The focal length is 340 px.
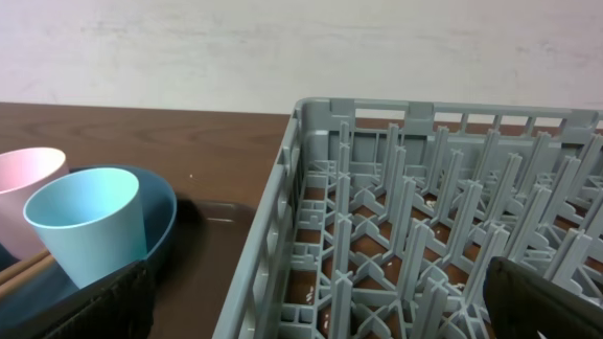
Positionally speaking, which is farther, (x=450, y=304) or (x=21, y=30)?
(x=21, y=30)

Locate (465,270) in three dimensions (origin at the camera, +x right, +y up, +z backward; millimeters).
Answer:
(147, -90, -300)

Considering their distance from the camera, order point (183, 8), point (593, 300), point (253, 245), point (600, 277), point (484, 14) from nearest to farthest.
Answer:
1. point (253, 245)
2. point (593, 300)
3. point (600, 277)
4. point (484, 14)
5. point (183, 8)

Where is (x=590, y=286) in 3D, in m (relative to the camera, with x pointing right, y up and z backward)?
(0.241, -0.097, -0.274)

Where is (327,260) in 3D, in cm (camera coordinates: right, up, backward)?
(2.4, -8.1, -30.5)

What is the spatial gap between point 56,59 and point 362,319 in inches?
26.73

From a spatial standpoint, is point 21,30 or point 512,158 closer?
point 512,158

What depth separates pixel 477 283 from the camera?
25.2cm

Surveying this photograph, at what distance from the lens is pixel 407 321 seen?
0.833 ft

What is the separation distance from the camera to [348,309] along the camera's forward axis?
0.21 metres

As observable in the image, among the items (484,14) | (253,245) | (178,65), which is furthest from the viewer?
(178,65)

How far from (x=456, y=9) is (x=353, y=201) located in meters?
0.34

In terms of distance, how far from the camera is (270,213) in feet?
0.76

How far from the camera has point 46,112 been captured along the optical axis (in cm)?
62.8

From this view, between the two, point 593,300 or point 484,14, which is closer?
point 593,300

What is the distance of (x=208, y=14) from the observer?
0.54 m

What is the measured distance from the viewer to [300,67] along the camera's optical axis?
56.8 centimetres

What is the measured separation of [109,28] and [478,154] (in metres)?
0.60

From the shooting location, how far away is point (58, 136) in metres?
0.55

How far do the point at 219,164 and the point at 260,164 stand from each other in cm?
5.6

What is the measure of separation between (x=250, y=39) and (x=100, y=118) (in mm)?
302

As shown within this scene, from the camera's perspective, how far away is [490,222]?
1.121 feet

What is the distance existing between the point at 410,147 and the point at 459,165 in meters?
0.08
